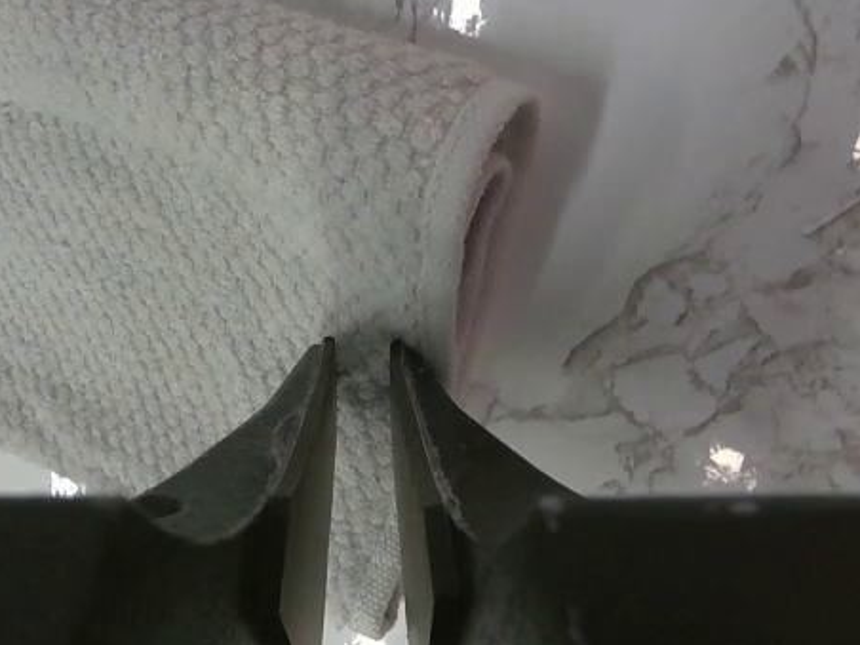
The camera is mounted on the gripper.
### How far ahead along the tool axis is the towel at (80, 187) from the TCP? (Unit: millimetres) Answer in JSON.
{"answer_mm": 55}

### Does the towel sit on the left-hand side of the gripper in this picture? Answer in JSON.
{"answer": true}

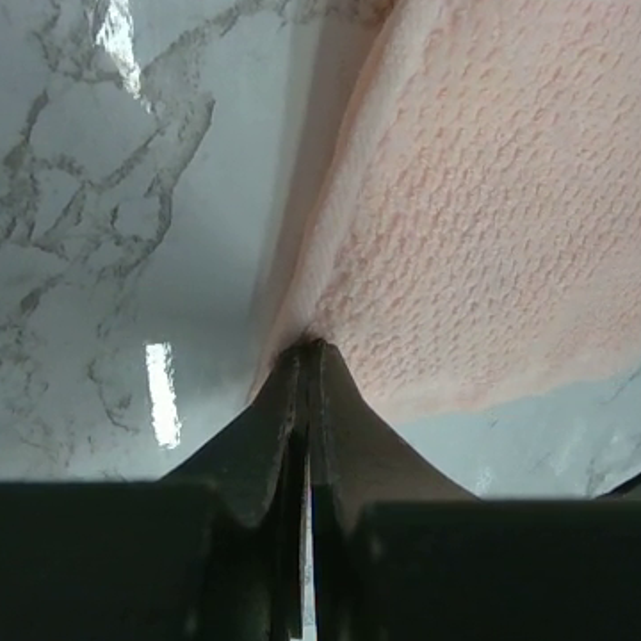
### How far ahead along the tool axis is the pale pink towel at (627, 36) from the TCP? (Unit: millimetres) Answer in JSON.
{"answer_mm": 44}

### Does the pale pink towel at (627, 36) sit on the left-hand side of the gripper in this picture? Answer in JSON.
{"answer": false}

